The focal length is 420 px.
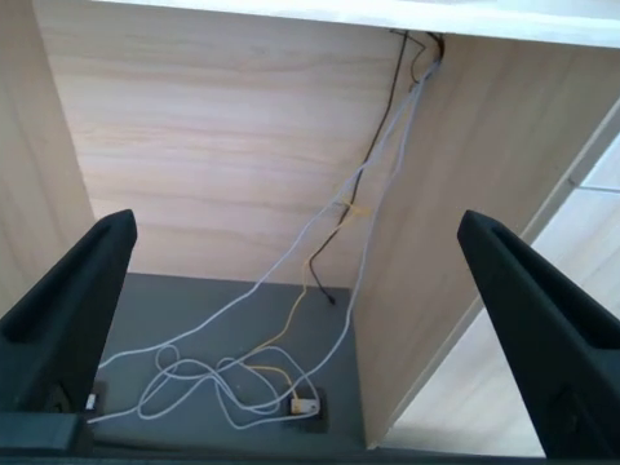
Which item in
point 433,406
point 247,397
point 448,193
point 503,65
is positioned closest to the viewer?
point 503,65

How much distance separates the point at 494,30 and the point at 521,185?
26.0 cm

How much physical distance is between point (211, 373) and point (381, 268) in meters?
0.500

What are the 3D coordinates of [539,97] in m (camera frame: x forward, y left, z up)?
(0.521, -0.256, 0.151)

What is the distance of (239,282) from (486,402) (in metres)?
0.725

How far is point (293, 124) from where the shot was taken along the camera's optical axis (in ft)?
3.080

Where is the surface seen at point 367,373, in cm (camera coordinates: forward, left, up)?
(107.5, -13.8, -34.7)

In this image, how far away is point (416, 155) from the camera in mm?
879

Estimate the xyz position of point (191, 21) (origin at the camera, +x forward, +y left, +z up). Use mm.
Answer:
(788, 215, 383)

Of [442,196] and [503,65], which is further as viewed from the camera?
[442,196]

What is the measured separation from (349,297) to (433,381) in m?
0.553

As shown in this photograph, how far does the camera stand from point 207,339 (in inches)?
45.15

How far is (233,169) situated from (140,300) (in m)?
0.488

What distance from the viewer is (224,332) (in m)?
1.164

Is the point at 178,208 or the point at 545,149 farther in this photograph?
the point at 178,208

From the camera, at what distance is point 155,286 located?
123.3 centimetres

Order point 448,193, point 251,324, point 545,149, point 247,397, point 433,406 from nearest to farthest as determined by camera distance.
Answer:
1. point 545,149
2. point 448,193
3. point 433,406
4. point 247,397
5. point 251,324

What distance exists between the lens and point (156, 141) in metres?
0.954

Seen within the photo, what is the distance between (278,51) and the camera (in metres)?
0.829

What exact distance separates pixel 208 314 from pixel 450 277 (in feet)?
2.367

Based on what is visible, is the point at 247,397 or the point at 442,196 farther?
the point at 247,397

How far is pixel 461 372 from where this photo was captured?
2.321ft

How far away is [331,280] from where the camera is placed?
1285 millimetres
